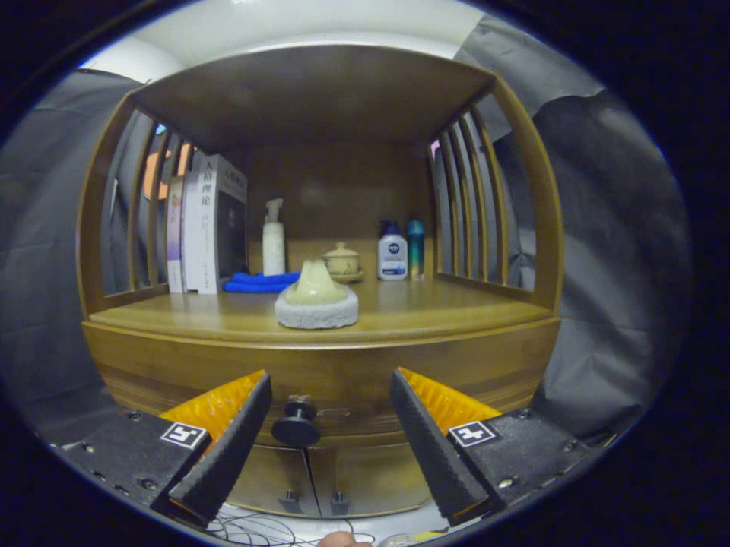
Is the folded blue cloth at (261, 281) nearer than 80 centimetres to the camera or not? Yes.
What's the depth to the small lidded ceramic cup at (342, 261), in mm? 445
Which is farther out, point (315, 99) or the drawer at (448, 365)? point (315, 99)
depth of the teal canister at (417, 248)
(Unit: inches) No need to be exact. 21
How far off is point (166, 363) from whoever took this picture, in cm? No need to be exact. 15
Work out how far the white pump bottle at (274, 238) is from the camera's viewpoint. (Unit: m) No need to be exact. 0.45
